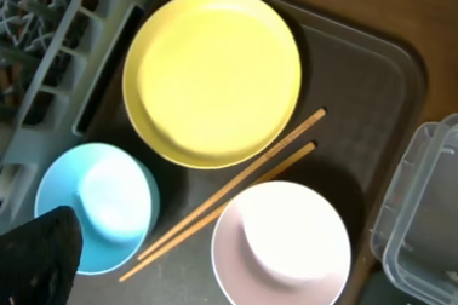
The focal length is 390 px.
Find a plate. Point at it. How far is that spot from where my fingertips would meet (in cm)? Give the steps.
Where the fingertips would meet: pixel (268, 242), depth ≈ 9.5 cm
Plate: pixel (212, 75), depth ≈ 41.8 cm
Ahead = object depth − fingertip depth = 41.8 − 9.5 = 32.3 cm
Right of the fingertips ≈ -6.0 cm
Down from the fingertips ≈ -5.9 cm
Straight-line distance = √(ahead² + right² + down²) = √(32.3² + (-6.0)² + (-5.9)²) = 33.4 cm
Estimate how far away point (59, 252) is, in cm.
8.8
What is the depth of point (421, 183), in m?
0.287
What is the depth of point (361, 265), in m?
0.364
